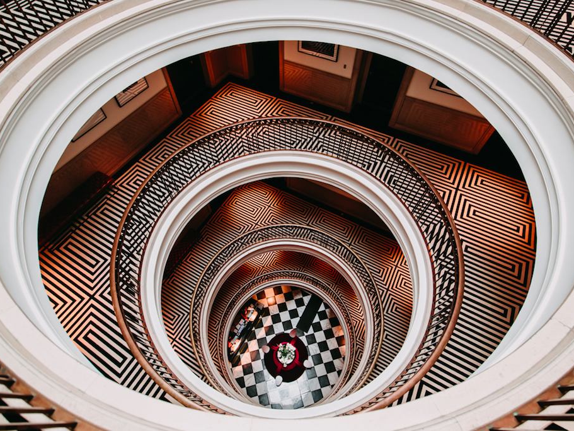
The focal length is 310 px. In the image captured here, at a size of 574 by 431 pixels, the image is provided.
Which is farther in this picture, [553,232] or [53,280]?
[53,280]

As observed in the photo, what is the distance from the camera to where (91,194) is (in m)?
6.95

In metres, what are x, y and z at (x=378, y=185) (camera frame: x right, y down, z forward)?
(1.87, -0.62, 6.54)

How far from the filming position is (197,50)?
19.6 feet

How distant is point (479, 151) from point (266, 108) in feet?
19.3

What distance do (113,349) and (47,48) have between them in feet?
15.5

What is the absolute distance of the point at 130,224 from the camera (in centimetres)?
590

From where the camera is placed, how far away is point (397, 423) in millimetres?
2066

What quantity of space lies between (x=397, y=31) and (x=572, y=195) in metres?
3.72

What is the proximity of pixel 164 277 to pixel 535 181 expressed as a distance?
8165mm

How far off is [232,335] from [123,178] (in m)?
6.45

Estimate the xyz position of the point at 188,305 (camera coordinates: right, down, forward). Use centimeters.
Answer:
(-260, 236, 820)

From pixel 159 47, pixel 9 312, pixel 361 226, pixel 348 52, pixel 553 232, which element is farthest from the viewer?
pixel 361 226

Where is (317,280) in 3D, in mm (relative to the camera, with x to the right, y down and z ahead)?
(1053, 2296, 11139)

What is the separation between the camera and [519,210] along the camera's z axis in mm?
7186

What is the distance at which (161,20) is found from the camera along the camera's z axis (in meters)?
5.31

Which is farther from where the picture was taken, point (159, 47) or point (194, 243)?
point (194, 243)

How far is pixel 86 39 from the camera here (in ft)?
14.5

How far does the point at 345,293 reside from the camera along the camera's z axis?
10675 millimetres

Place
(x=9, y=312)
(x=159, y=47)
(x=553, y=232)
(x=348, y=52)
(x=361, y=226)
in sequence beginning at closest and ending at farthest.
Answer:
(x=9, y=312) → (x=553, y=232) → (x=159, y=47) → (x=348, y=52) → (x=361, y=226)

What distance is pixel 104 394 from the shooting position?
6.89 feet

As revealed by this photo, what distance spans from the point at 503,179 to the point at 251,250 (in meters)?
6.78

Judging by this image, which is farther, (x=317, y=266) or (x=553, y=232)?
(x=317, y=266)
